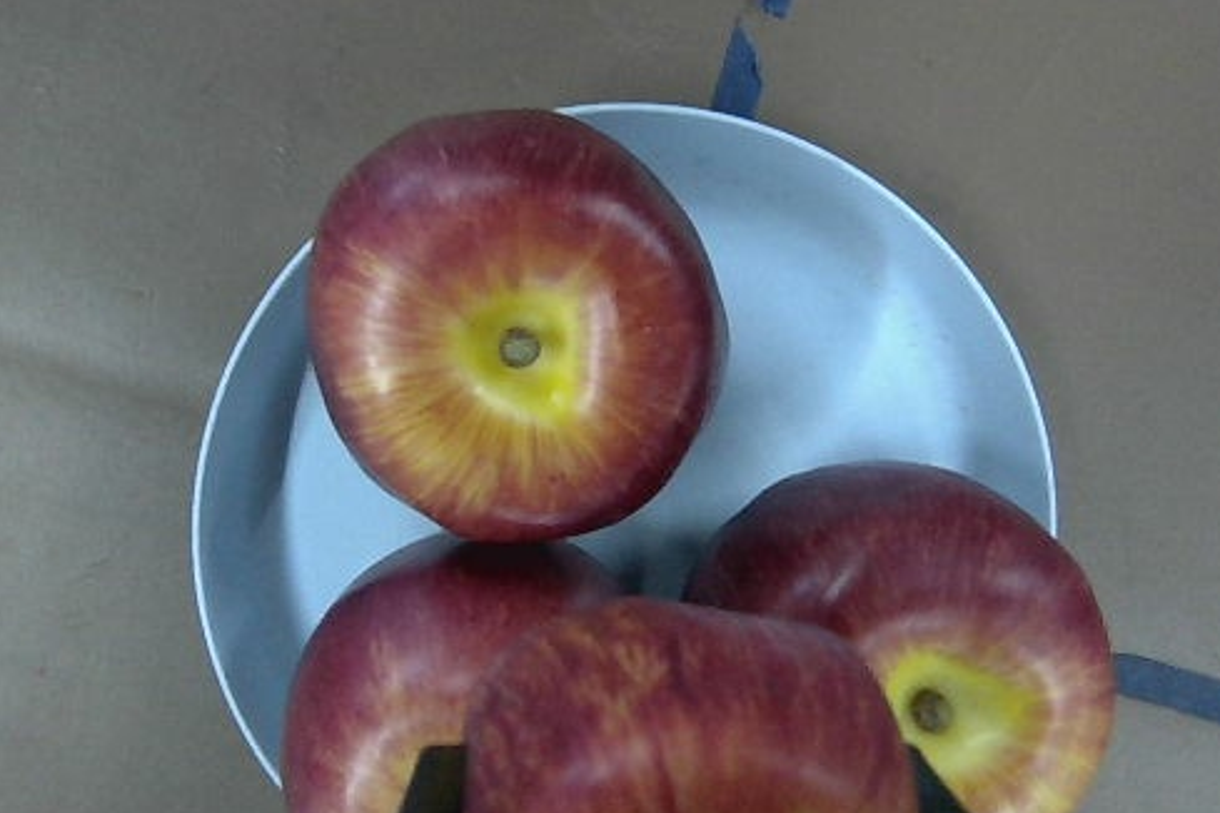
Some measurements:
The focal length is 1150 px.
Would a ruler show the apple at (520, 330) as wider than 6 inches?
no
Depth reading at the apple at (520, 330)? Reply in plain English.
Maybe 7.5 inches.
